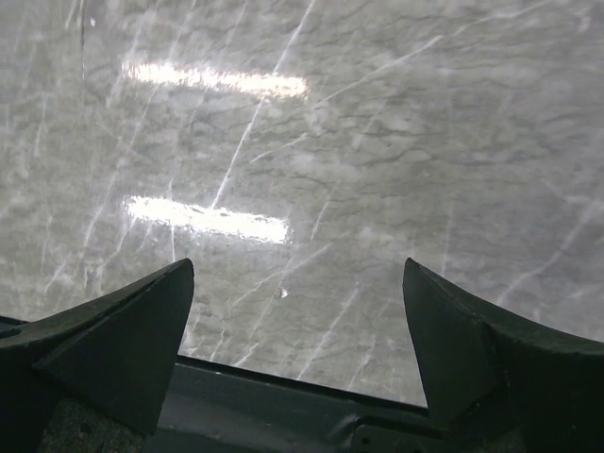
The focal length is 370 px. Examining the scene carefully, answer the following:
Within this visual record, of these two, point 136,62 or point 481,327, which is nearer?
point 481,327

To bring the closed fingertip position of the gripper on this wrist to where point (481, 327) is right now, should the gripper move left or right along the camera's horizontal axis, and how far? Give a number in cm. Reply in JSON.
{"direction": "right", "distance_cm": 4.4}

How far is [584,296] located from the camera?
0.828 ft

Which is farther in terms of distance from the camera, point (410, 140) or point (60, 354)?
point (410, 140)

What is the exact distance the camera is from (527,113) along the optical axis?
236 mm

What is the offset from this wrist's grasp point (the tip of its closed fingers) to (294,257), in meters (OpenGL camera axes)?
(-0.006, -0.006, -0.131)

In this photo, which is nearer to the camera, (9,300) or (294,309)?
(294,309)

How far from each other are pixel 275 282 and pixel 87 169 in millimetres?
175

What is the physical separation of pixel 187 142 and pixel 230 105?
44 millimetres

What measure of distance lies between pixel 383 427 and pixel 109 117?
0.321 metres

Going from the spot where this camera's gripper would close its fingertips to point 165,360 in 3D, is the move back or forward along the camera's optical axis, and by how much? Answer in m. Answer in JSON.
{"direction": "back", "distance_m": 0.027}

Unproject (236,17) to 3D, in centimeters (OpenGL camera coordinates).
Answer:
(-5.0, 14.2, -25.3)

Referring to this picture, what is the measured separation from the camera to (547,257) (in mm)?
251

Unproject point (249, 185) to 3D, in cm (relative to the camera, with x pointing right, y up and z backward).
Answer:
(-4.4, 2.9, -27.5)

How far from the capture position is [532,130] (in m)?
0.237

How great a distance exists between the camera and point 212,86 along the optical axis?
0.265m

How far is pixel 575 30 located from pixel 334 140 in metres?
0.160

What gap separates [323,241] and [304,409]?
0.470ft

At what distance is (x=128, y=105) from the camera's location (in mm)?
277

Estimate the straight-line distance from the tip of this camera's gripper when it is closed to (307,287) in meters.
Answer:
0.137

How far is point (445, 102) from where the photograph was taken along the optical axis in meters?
0.243

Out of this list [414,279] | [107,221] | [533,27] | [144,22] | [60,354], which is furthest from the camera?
[107,221]

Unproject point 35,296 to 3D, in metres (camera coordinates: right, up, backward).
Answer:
(-0.244, -0.064, -0.326)

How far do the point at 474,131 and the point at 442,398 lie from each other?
19.1 cm

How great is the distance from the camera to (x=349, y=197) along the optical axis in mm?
265

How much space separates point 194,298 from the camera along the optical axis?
0.300 metres

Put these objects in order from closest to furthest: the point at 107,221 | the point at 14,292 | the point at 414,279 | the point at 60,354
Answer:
1. the point at 60,354
2. the point at 414,279
3. the point at 107,221
4. the point at 14,292
